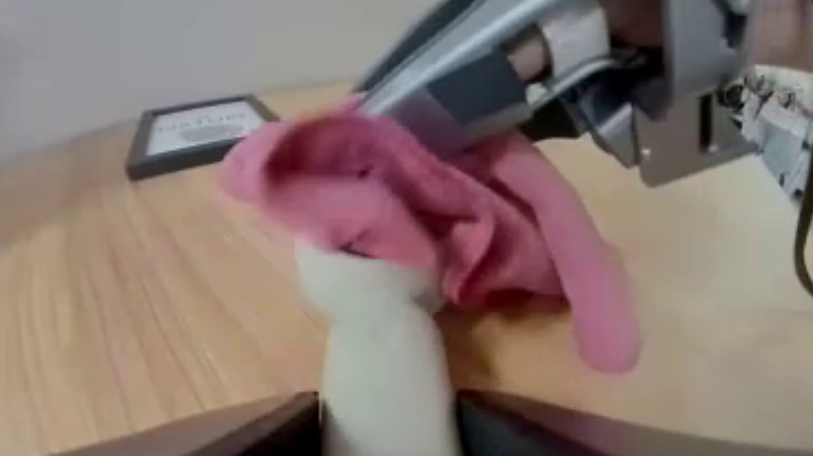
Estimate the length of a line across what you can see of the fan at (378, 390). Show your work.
Physical size ≈ 3.9 cm
Edges: (320, 398), (448, 382)
Size in the image = sqrt((448 - 320)^2 + (398 - 382)^2) = 129 px
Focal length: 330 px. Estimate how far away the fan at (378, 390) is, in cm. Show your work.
Depth = focal length * physical size / size in the image = 330 * 3.9 / 129 = 10.0 cm
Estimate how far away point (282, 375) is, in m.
0.12
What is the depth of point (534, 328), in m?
0.15
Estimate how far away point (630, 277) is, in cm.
18.2
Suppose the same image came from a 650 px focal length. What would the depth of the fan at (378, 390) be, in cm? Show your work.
Depth = focal length * physical size / size in the image = 650 * 3.9 / 129 = 19.7 cm
